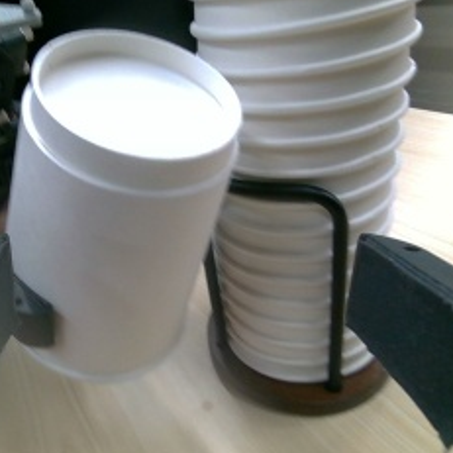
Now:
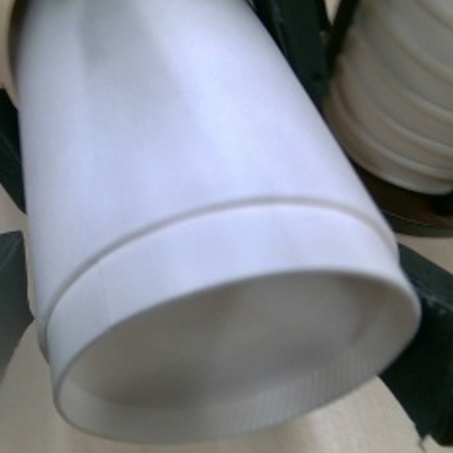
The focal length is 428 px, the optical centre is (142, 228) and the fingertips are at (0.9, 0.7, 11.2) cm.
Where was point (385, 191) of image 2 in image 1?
[287, 387]
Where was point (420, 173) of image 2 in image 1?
[302, 367]
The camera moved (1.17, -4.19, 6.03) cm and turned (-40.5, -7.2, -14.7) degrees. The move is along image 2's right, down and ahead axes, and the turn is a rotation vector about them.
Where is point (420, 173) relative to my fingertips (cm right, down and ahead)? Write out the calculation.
In image 1: (302, 367)
Lens distortion: small
Corrected for the turn = (302, 367) rotated by (40.5, 7.2, 14.7) degrees = (365, 101)
Shift in y = 101 − 173 = -72 px
Pixels from centre = 101 − 228 = -127 px
Depth = (focal length × move down − pixels from centre × move ahead) / shift = (428 × (-4.19) − (-127) × 6.03) / (-72) = (-1793.32 − (-765.81)) / (-72) = -1027.51 / (-72) = 14.3 cm
Right of the camera = (x − centre x) × depth / focal length = (420 − 142) × 14.3 / 428 = 9.3 cm
Down from the camera = (y − centre y) × depth / focal length = (173 − 228) × 14.3 / 428 = -1.8 cm
Offset = (right, down, depth) − fingertips = (9.3, -1.8, 14.3) − (0.9, 0.7, 11.2) = (8.4, -2.5, 3.1) cm
Between the fingers? no
